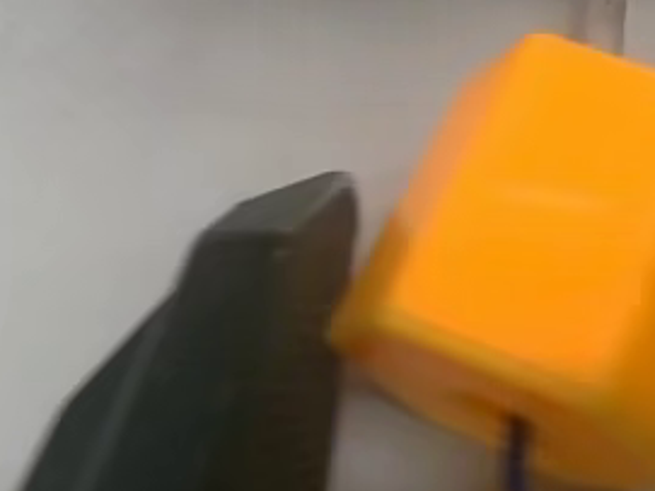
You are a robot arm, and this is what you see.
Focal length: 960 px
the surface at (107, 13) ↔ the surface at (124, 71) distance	1.0 cm.
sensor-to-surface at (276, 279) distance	7.6 cm.
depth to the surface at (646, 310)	7.1 cm.
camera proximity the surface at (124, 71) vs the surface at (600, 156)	The surface at (600, 156).
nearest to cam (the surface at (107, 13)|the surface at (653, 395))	The surface at (653, 395).
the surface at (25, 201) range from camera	11.5 cm.
